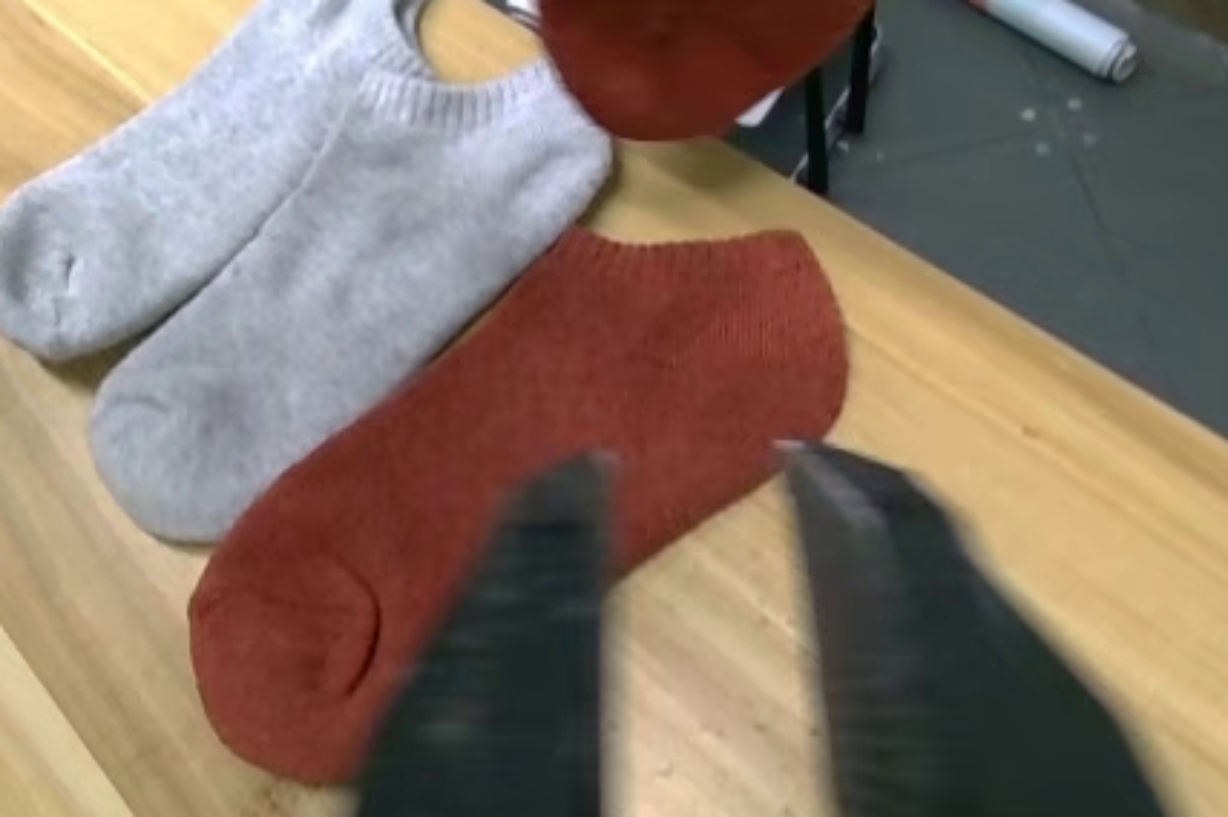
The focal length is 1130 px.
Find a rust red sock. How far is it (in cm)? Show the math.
Position in the image: (674, 355)
Endpoints: (202, 690), (809, 254)
Apparent span = √((809 − 202)² + (690 − 254)²) = 747 px
Actual span ≈ 19.5 cm
Distance = focal length × actual span / apparent span = 1130 × 19.5 / 747 = 29.5 cm
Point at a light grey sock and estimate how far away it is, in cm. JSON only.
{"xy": [99, 245], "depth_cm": 35.3}
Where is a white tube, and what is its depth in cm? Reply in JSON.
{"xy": [1102, 50], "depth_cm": 106.4}
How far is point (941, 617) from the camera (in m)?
0.075
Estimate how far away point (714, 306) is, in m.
0.315
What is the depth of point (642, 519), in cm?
29.0
